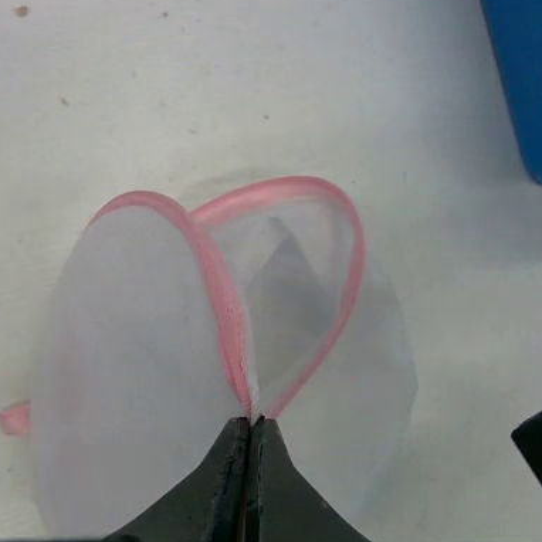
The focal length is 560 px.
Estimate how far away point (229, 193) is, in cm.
30.7
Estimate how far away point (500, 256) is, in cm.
36.4
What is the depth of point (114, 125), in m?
0.289
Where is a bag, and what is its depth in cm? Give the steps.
Position in the image: (246, 305)
Edges: (38, 365), (409, 343)
Apparent size = √((409 − 38)² + (365 − 343)²) = 372 px
True size ≈ 21.2 cm
Depth = focal length × true size / apparent size = 560 × 21.2 / 372 = 31.9 cm
